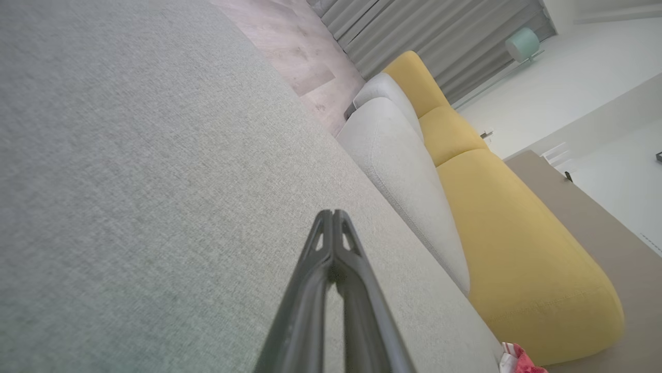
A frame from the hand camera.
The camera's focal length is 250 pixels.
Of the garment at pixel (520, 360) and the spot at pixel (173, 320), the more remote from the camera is the garment at pixel (520, 360).
